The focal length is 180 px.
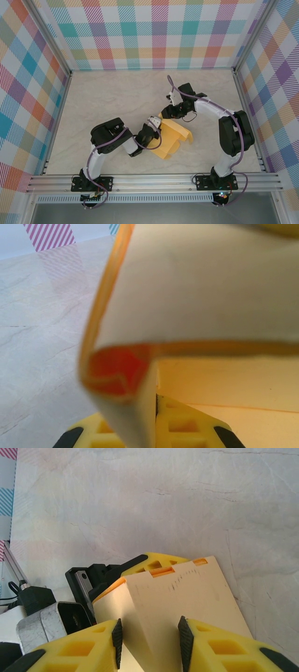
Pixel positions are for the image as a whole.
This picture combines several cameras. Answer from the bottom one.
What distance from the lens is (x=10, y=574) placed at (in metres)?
0.600

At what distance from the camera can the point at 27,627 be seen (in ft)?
0.297

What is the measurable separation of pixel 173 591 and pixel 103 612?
1.68 inches

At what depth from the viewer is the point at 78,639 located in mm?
70

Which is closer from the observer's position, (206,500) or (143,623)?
(143,623)

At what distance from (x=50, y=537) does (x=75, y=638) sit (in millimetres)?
368

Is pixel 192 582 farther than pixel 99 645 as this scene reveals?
Yes

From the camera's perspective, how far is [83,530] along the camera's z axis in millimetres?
299

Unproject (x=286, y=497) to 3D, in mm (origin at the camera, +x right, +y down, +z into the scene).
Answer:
(98, -44, 127)

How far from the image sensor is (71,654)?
0.232 feet

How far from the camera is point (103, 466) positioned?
255mm

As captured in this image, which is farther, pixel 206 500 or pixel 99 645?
pixel 206 500

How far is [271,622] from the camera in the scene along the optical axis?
138 millimetres

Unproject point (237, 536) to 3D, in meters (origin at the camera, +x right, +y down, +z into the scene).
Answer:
(0.074, -0.019, 0.149)

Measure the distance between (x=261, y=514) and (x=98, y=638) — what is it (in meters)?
0.141

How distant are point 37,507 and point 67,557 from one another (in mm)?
179

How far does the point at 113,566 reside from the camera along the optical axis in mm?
198

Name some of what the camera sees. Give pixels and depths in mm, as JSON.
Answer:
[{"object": "pale card", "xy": [186, 592], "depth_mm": 112}]
